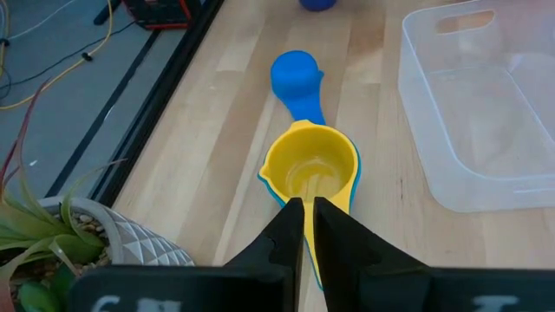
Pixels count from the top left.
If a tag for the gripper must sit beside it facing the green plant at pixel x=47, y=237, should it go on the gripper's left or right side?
left
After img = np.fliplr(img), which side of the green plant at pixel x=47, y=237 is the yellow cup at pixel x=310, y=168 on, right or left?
left
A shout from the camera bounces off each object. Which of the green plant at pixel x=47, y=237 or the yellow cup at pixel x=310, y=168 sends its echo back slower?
the yellow cup
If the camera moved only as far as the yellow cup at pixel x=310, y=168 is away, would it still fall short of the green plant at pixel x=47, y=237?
no
